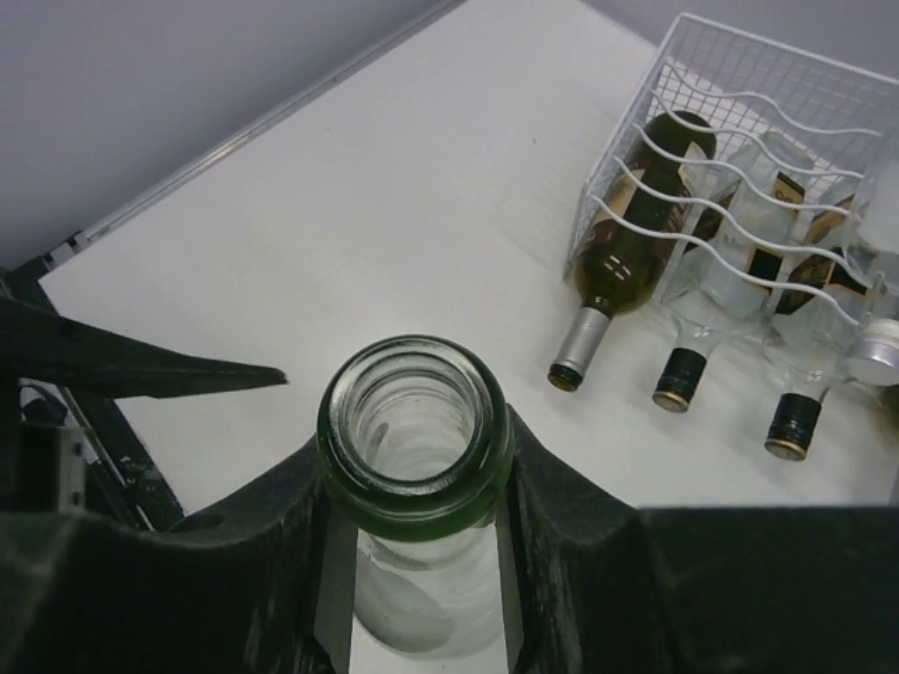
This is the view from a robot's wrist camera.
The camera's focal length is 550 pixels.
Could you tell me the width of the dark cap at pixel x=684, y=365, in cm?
2.7 cm
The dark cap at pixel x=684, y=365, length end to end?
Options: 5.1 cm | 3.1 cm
5.1 cm
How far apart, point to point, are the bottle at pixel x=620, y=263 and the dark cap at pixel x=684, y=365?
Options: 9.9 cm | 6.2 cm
9.9 cm
